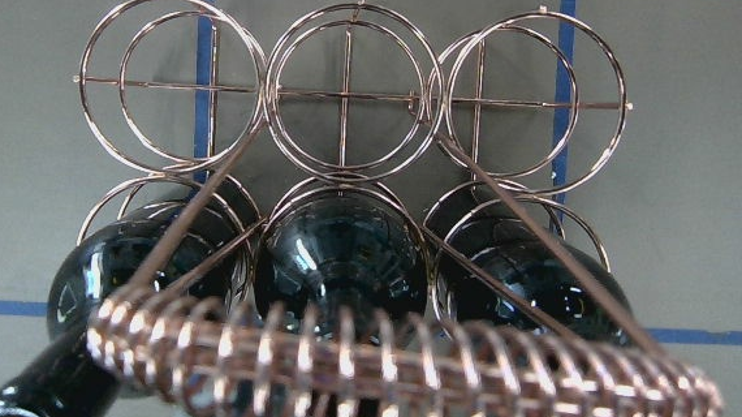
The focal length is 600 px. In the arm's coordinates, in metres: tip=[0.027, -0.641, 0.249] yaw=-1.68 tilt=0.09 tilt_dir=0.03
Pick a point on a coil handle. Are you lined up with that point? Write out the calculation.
Coil handle: pixel (405, 369)
Spot straight below the gripper: (374, 356)
Error right in the picture ≈ 0.003 m
Error up in the picture ≈ 0.014 m, after correcting for the viewing angle (in raw pixels, the point is below the landing spot)
Picture right, in the arm's axes = (cos(yaw), sin(yaw)) = (cos(-1.68), sin(-1.68)) = (-0.109, -0.994)
Picture up, in the arm's axes = (-sin(yaw), cos(yaw)) = (0.994, -0.109)
Move = error right × picture right + error up × picture up = 0.003 × (-0.109, -0.994) + 0.014 × (0.994, -0.109) = (0.014, -0.005) m
Goal = tip + move = (0.027, -0.641) + (0.014, -0.005) = (0.041, -0.646) m
Distance to move = √(0.014² + (-0.005)²) = 0.015 m
Lined up (within 0.02 m)? 0.015 < 0.02, so yes
